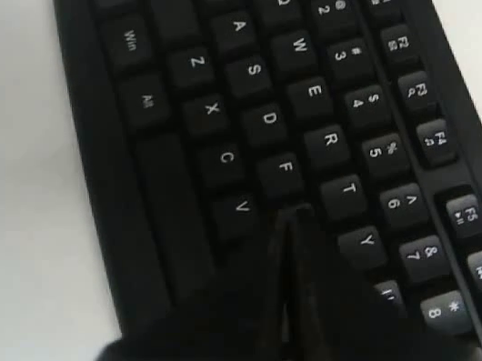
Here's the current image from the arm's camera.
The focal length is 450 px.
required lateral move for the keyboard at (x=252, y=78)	Left.
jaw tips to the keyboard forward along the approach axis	58 mm.
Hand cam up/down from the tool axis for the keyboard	Up.
